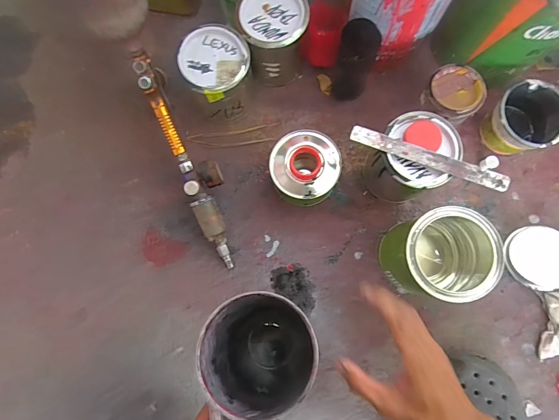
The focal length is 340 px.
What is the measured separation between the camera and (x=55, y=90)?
0.60m

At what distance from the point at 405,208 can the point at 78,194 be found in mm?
532

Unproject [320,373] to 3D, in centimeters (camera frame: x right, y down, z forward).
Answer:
(6.0, 23.8, 50.2)

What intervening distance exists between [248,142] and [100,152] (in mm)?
253

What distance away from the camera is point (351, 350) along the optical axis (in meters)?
0.50

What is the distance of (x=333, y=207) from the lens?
0.55m

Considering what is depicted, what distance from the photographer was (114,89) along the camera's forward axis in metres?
0.58

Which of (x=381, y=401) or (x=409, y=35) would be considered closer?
(x=381, y=401)

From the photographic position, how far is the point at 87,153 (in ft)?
1.91

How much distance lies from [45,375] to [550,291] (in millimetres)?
750

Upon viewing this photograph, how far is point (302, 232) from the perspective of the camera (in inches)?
21.39

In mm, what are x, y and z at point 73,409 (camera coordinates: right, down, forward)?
(-296, 286, 495)

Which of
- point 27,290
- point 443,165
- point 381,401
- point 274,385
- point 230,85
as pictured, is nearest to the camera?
point 274,385

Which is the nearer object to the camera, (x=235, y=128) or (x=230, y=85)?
(x=230, y=85)

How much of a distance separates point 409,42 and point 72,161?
22.55 inches

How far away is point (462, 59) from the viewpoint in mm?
529

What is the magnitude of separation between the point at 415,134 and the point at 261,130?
24.3cm

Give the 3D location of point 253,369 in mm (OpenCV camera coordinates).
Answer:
(-24, 143, 310)

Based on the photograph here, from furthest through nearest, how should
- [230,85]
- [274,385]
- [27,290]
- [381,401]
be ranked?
[27,290] > [230,85] > [381,401] > [274,385]

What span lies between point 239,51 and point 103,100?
268 millimetres

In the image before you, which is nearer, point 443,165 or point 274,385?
point 274,385

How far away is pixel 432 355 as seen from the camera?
0.34m

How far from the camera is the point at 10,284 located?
0.54 metres
